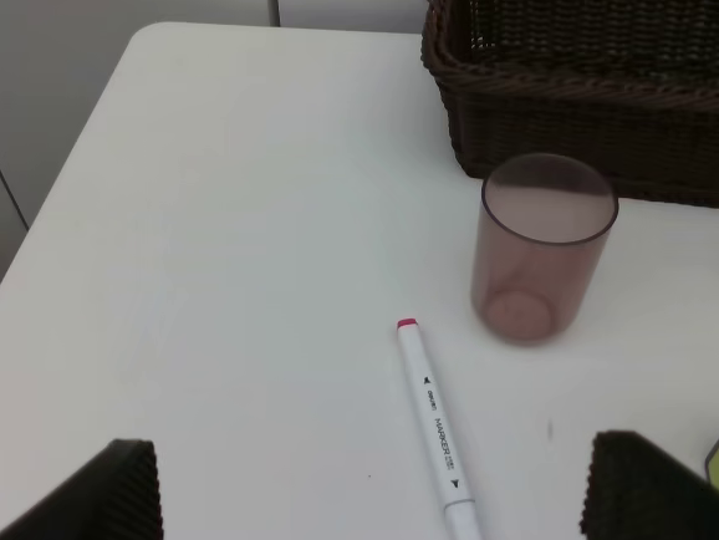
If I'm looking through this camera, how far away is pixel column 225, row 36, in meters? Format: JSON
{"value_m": 0.60}
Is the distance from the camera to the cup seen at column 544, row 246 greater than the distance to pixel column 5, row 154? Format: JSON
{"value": false}
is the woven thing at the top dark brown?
yes, it's dark brown
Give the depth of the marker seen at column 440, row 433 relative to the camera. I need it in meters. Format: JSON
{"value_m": 0.36}
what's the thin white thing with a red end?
a marker
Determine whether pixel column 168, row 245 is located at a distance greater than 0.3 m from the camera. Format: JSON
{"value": true}
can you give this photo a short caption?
a see-through cup, a marker and a dark woven basket sit on a white table.
